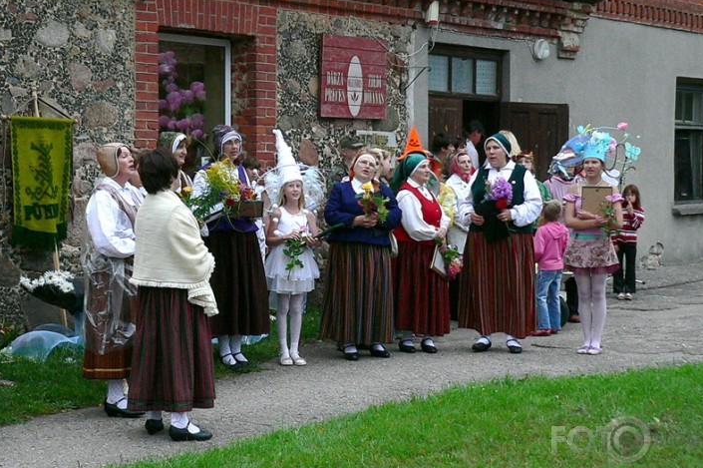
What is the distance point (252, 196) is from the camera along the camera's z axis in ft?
28.9

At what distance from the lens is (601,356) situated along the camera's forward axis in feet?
31.3

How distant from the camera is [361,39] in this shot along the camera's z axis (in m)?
12.6

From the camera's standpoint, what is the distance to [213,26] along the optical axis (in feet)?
36.9

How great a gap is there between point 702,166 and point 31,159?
12.6 meters

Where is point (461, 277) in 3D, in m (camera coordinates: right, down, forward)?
(0.97, 0.39, 10.09)

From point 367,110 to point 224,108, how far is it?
67.0 inches

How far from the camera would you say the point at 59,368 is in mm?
8533

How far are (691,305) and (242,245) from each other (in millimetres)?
6336

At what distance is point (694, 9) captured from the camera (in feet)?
59.1

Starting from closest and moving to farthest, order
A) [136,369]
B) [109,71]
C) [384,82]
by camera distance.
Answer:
1. [136,369]
2. [109,71]
3. [384,82]

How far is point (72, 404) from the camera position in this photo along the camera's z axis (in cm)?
777

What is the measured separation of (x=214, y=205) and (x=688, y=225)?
37.1ft

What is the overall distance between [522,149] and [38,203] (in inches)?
271

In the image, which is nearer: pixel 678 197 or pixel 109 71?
pixel 109 71

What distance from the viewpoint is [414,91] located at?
1339 cm

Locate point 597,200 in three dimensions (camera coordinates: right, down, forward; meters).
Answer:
(2.03, -0.28, 9.43)

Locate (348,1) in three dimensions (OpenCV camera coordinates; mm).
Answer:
(-33, -2534, 12501)

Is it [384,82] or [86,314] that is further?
[384,82]

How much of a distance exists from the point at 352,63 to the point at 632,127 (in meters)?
5.98

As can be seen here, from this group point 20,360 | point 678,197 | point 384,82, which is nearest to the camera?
point 20,360

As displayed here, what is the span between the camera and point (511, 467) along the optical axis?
18.8 ft

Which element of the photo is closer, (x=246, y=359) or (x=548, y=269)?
(x=246, y=359)
